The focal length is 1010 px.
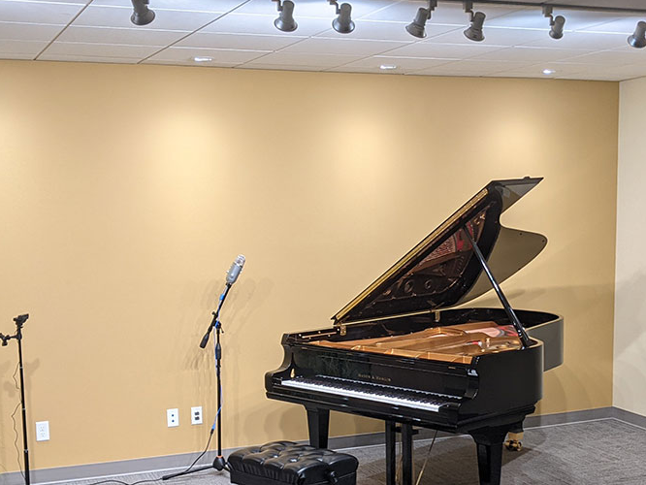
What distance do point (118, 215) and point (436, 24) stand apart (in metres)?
2.65

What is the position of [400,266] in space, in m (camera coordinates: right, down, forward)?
(0.46, 0.14, 6.03)

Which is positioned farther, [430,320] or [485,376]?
[430,320]

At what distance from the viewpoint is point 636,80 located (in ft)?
26.5

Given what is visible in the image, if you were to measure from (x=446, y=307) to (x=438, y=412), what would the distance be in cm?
132

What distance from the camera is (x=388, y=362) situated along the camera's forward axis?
19.1 feet

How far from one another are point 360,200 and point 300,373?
1741 millimetres

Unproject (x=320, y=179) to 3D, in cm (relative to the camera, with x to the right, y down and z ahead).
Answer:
(-1, -45, 744)

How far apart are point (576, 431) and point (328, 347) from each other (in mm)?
2762

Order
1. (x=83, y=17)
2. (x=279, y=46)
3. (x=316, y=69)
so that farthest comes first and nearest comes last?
(x=316, y=69) > (x=279, y=46) > (x=83, y=17)

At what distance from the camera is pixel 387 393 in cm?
578

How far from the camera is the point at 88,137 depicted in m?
6.86

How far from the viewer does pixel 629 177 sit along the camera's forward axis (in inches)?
321

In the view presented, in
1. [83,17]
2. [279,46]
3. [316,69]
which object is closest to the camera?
[83,17]

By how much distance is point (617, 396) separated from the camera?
831 centimetres

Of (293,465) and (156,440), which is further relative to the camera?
(156,440)

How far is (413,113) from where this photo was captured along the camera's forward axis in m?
7.67

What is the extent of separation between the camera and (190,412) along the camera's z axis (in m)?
7.11

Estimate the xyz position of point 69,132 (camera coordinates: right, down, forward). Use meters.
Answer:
(-1.65, -0.71, 6.82)

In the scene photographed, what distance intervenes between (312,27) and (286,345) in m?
2.04

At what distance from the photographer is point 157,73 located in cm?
699

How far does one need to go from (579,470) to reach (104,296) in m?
3.45
